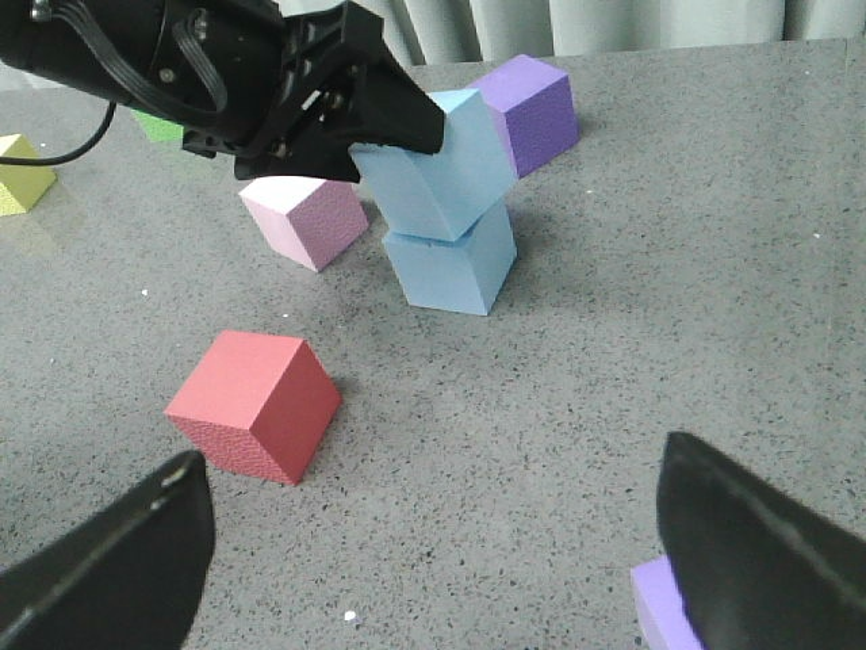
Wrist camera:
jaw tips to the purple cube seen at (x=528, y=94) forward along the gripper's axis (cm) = 41.5
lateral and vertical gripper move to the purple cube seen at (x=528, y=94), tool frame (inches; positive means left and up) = [-2.6, 1.8]
